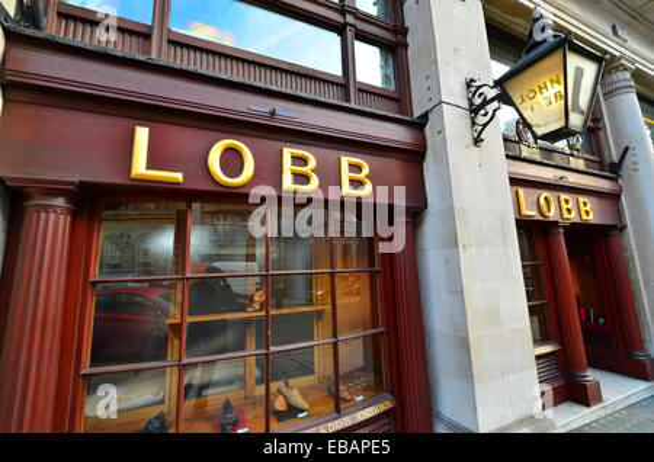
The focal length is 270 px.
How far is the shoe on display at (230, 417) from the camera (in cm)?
251.1
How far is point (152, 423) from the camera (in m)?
2.277
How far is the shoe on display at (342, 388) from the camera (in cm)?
294.1
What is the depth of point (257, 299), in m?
2.951
